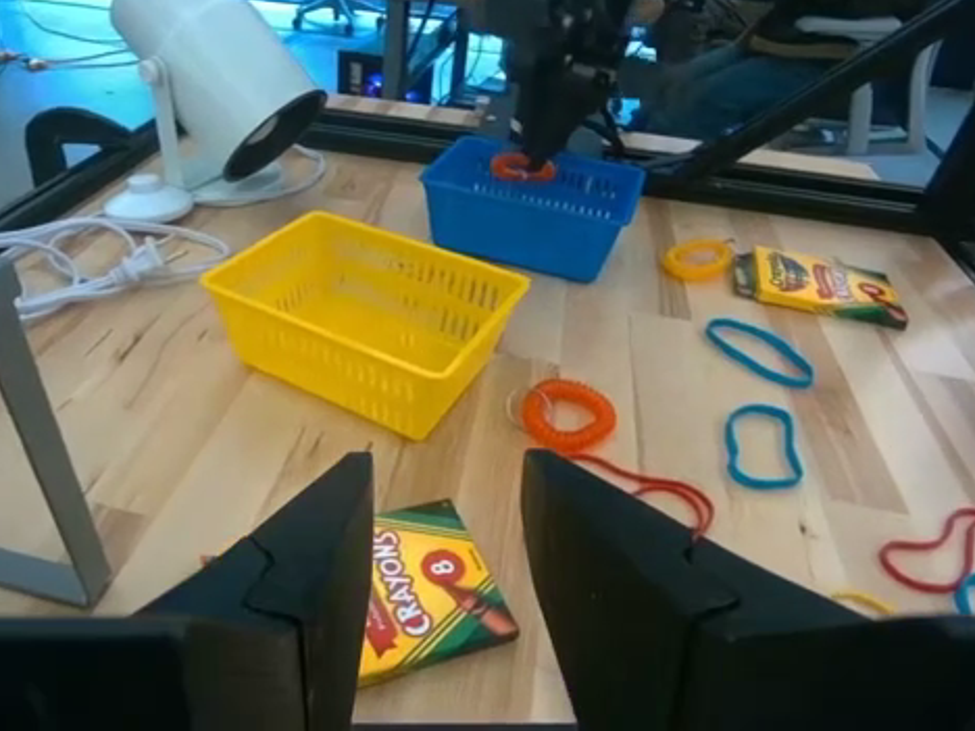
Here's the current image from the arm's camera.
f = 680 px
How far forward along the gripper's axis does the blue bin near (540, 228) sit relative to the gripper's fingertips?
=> 0.392 m ahead.
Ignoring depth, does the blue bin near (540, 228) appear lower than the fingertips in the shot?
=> No.
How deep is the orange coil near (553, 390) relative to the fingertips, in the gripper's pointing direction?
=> 0.265 m or so.
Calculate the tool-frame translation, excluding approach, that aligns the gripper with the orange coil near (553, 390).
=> Move the gripper 0.081 m right and 0.093 m down.
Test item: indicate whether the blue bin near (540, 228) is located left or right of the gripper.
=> Right, no doubt.
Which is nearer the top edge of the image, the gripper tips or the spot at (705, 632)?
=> The gripper tips are closer to the top edge than the spot at (705, 632).
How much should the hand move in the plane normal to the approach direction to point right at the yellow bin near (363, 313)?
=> In gripper coordinates, pointing the fingers straight at the yellow bin near (363, 313) calls for a shift of 0.031 m left and 0.066 m down.
